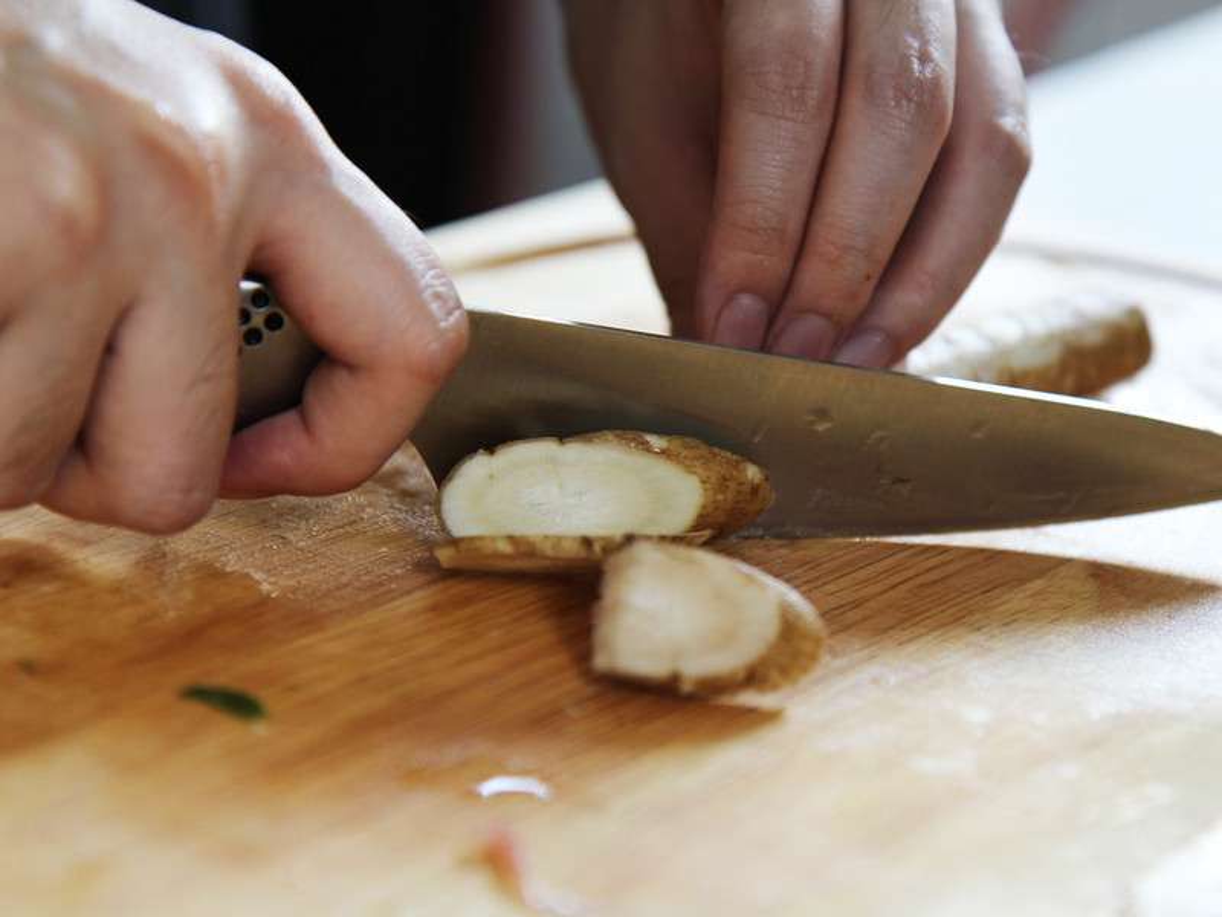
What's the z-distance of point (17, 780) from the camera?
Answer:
30.3 cm
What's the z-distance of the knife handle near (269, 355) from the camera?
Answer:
34.6 cm
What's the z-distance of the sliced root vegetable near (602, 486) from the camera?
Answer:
35.6 cm
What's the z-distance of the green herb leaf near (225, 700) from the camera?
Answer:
32.1 cm
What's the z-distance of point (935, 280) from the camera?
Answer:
40.8 cm
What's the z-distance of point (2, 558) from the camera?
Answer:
35.6 cm
